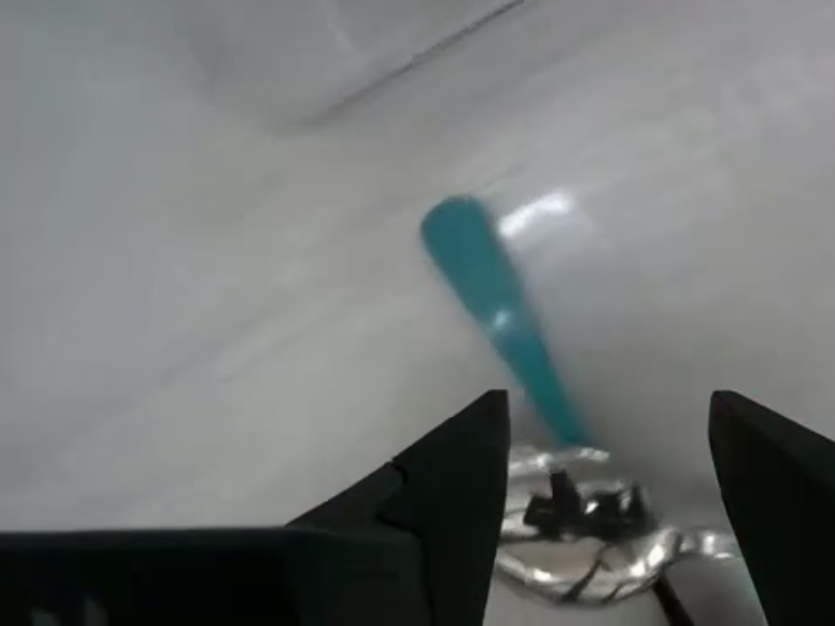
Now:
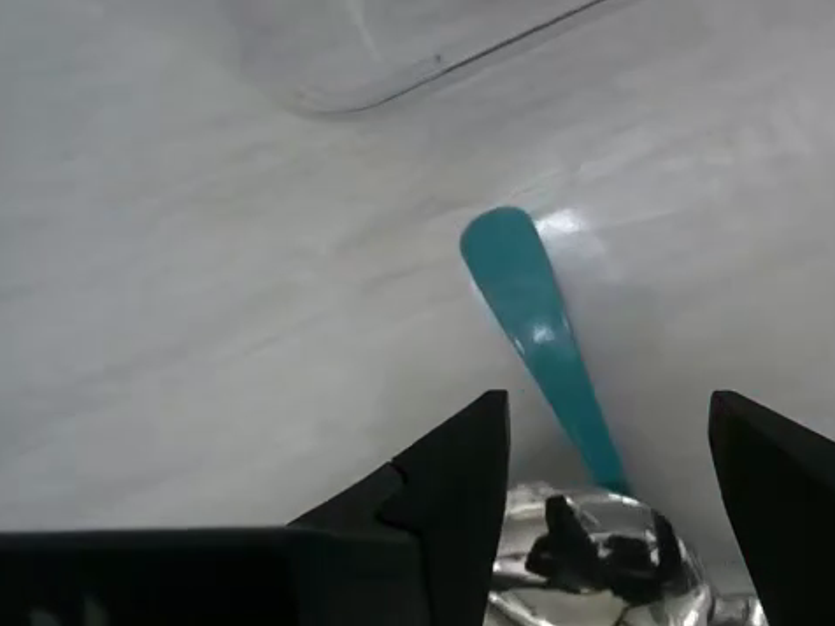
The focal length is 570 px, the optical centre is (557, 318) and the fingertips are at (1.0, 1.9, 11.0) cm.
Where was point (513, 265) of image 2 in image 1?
[471, 254]
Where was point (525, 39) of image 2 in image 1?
[482, 27]
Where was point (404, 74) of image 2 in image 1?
[367, 72]
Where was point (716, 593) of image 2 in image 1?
[678, 531]
